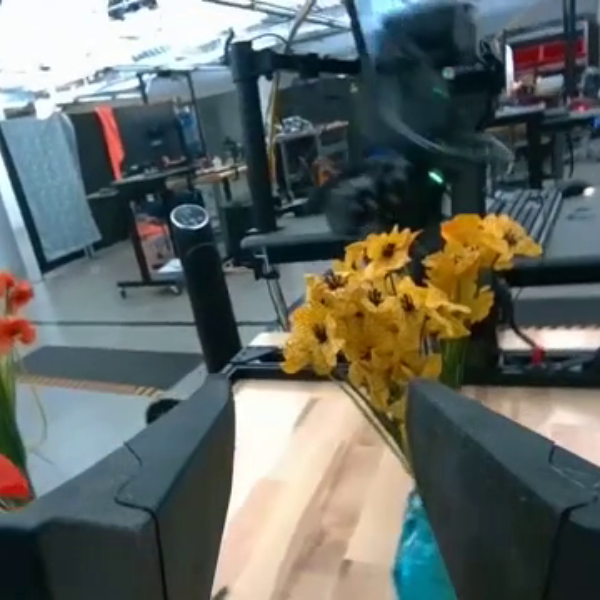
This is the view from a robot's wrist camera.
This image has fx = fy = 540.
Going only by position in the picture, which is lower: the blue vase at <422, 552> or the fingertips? The blue vase at <422, 552> is lower in the picture.
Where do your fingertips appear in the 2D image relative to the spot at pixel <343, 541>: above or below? In the 2D image, the fingertips are above the spot at pixel <343, 541>.
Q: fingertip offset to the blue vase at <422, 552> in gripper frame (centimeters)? From the current fingertip position, the blue vase at <422, 552> is reached by moving 8.7cm to the right, 21.8cm down and 18.0cm forward.
